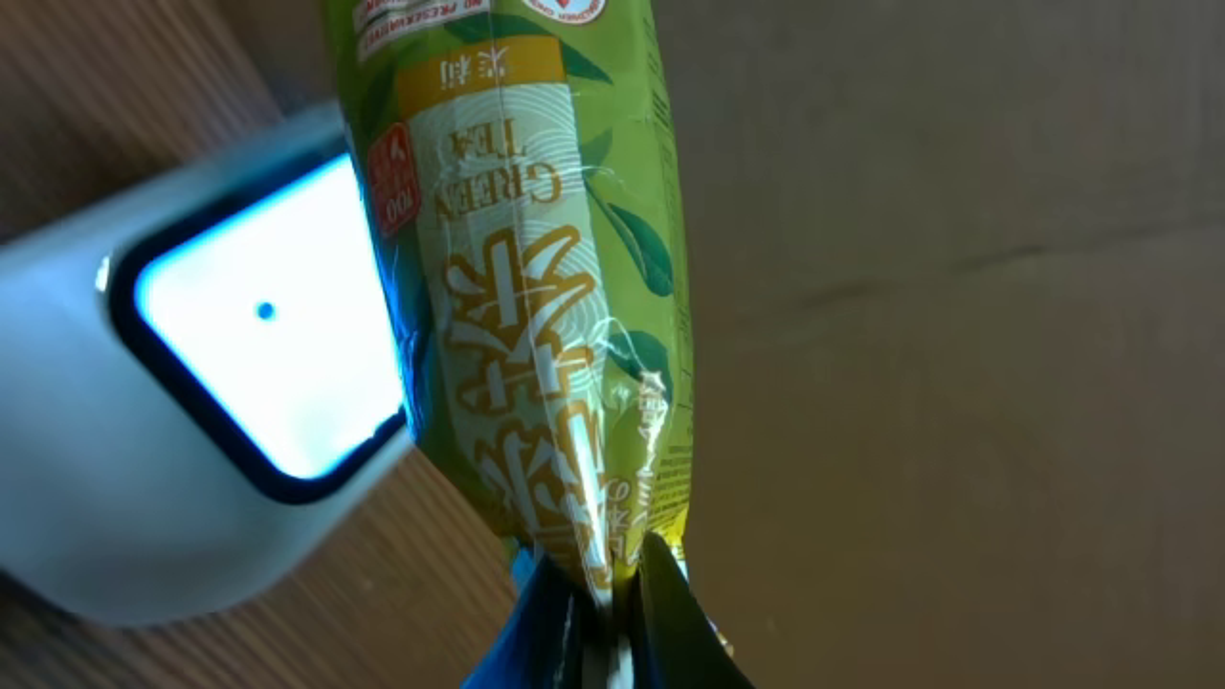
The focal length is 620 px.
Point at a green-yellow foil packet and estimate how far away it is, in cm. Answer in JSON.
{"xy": [508, 113], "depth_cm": 8.7}
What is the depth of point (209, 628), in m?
0.18
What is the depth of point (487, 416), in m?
0.09
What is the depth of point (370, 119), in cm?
9.3
